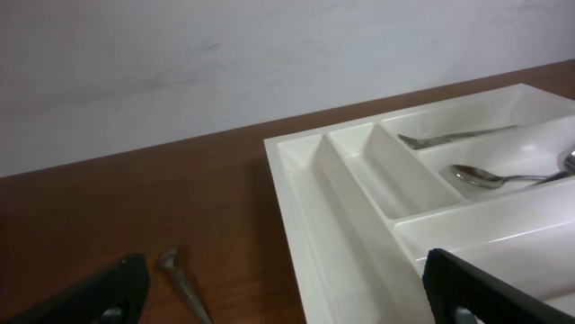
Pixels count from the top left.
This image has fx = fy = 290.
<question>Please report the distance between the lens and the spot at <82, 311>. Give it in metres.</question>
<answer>0.066</answer>
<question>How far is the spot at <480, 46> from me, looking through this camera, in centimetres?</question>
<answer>62.7</answer>
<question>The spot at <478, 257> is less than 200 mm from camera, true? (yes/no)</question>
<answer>No.</answer>
